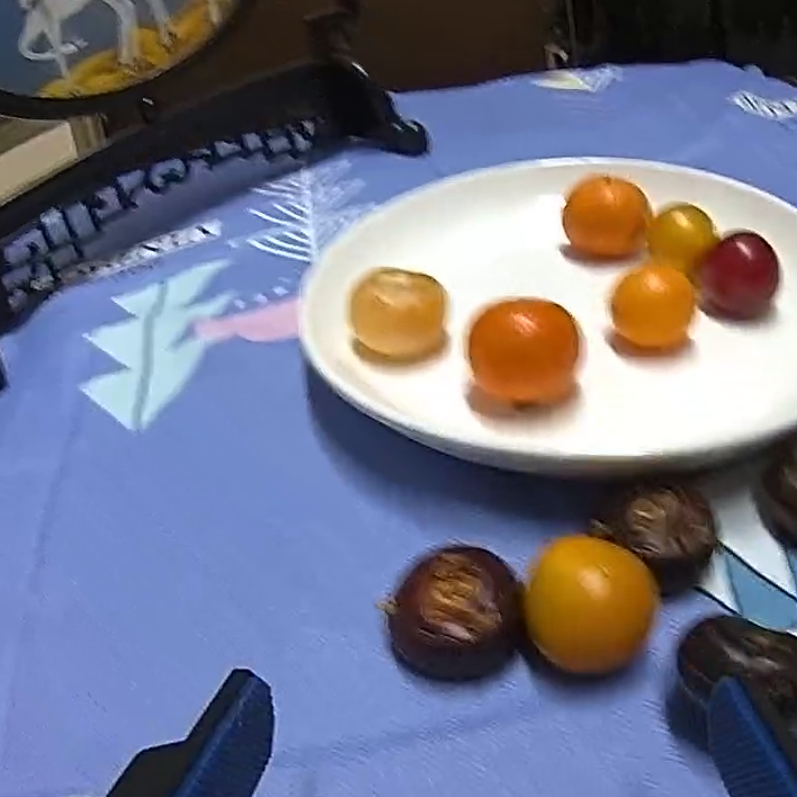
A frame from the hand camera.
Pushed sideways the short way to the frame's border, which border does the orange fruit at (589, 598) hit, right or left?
right
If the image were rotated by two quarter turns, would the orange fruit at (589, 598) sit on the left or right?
left
